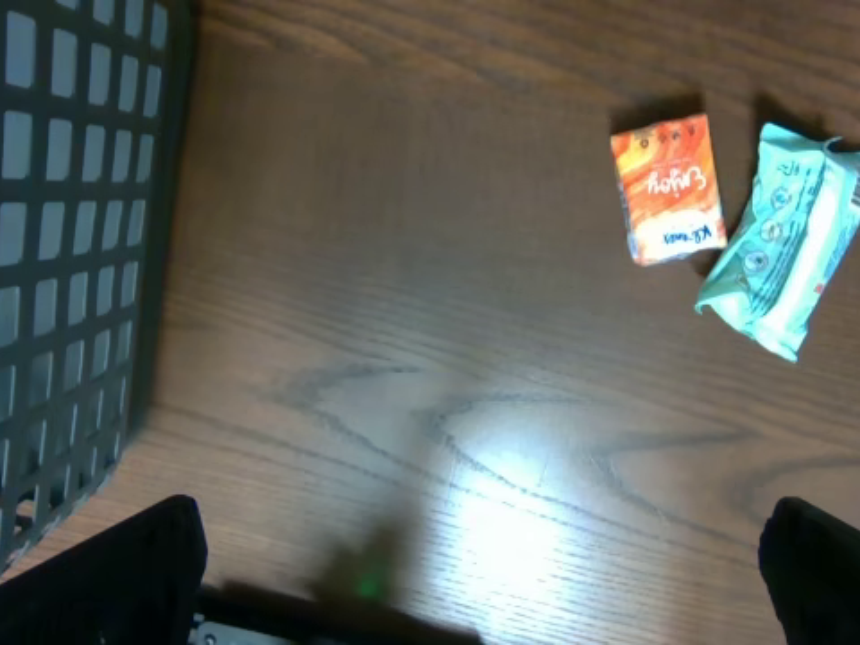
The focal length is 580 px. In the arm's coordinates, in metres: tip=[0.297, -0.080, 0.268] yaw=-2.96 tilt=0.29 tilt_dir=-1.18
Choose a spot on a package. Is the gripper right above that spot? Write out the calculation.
Package: pixel (817, 185)
Spot straight below the gripper: (507, 301)
Error right in the picture ≈ 0.172 m
Error up in the picture ≈ 0.071 m
Picture right, in the arm's axes = (cos(yaw), sin(yaw)) = (cos(-2.96), sin(-2.96)) = (-0.984, -0.181)
Picture up, in the arm's axes = (-sin(yaw), cos(yaw)) = (0.181, -0.984)
Move = error right × picture right + error up × picture up = 0.172 × (-0.984, -0.181) + 0.071 × (0.181, -0.984) = (-0.156, -0.101) m
New position = tip + move = (0.297, -0.080) + (-0.156, -0.101) = (0.141, -0.181) m
Length of the move = √((-0.156)² + (-0.101)²) = 0.186 m
Lined up (within 0.02 m)? 0.186 ≥ 0.02, so no
